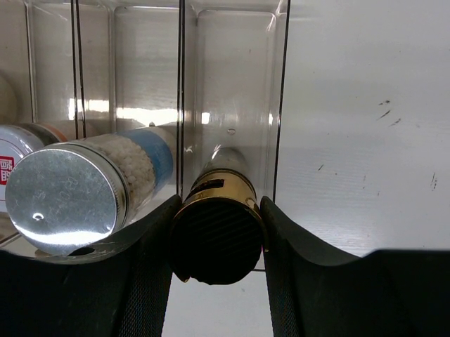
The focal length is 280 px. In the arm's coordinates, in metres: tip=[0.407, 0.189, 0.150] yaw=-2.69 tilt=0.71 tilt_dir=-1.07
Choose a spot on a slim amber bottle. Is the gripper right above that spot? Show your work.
Slim amber bottle: pixel (216, 242)
Where the gripper would land: (220, 201)
Gap right in the picture ~ 0.002 m
Gap up in the picture ~ -0.007 m
Picture right, in the arm's axes = (cos(yaw), sin(yaw)) = (cos(-2.69), sin(-2.69)) = (-0.900, -0.436)
Picture up, in the arm's axes = (-sin(yaw), cos(yaw)) = (0.436, -0.900)
Move = gap right * picture right + gap up * picture up = 0.002 * (-0.900, -0.436) + (-0.007) * (0.436, -0.900) = (-0.005, 0.005) m
Target = tip + move = (0.407, 0.189) + (-0.005, 0.005) = (0.402, 0.194) m
Distance to move = sqrt((-0.005)**2 + 0.005**2) = 0.007 m
Lined up (within 0.02 m)? 0.007 < 0.02, so yes
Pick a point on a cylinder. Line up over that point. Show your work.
Cylinder: pixel (67, 200)
Where the gripper would land: (220, 201)
Gap right in the picture ~ -0.073 m
Gap up in the picture ~ 0.005 m
Picture right, in the arm's axes = (cos(yaw), sin(yaw)) = (cos(-2.69), sin(-2.69)) = (-0.900, -0.436)
Picture up, in the arm's axes = (-sin(yaw), cos(yaw)) = (0.436, -0.900)
Move = gap right * picture right + gap up * picture up = -0.073 * (-0.900, -0.436) + 0.005 * (0.436, -0.900) = (0.068, 0.027) m
Target = tip + move = (0.407, 0.189) + (0.068, 0.027) = (0.475, 0.216) m
Distance to move = sqrt(0.068**2 + 0.027**2) = 0.073 m
Already lined up (within 0.02 m)? 0.073 >= 0.02, so no
